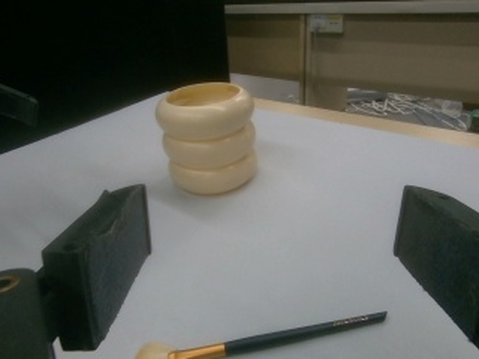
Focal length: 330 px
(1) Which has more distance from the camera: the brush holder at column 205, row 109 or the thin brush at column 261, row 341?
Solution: the brush holder
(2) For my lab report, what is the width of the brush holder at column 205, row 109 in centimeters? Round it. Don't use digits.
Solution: ten centimetres
